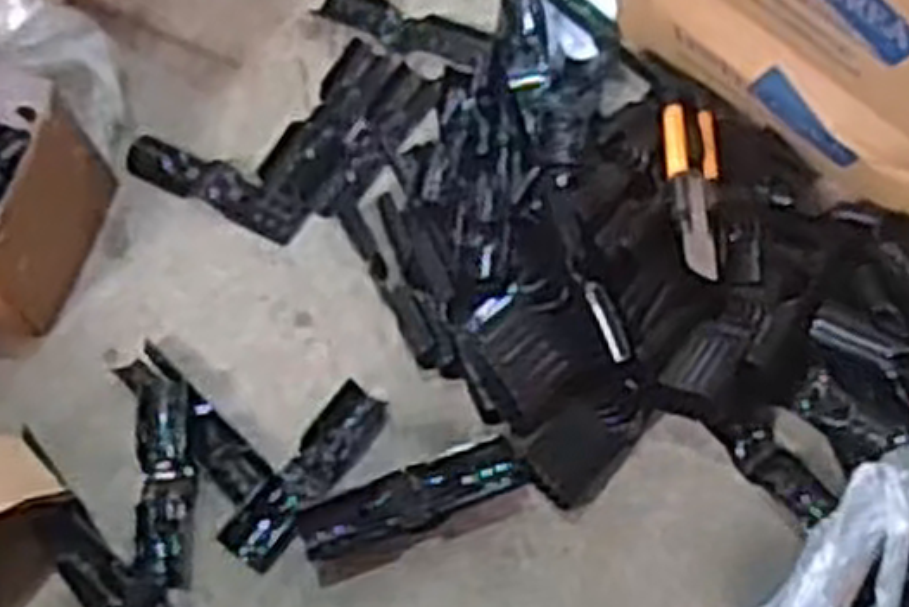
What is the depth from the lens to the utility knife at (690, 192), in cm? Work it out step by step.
Edges: (684, 105), (696, 277)
Physical size across the line of sight ≈ 10.8 cm
Size in pixels = sqrt((696 - 684)^2 + (277 - 105)^2) = 172 px
Focal length ≈ 1390 px
Depth = focal length * physical size / size in pixels = 1390 * 10.8 / 172 = 87.3 cm
